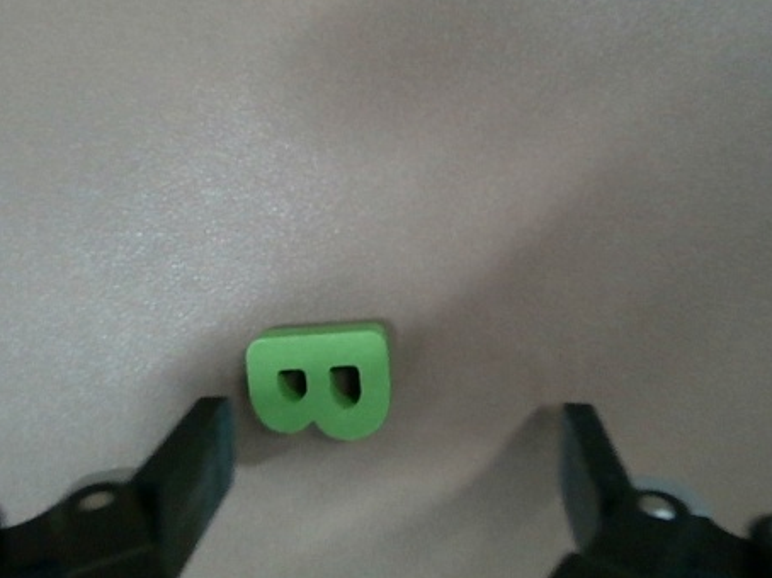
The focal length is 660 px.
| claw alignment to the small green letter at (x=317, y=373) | 1 inch to the left / 1 inch up |
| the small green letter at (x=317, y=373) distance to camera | 6 inches |
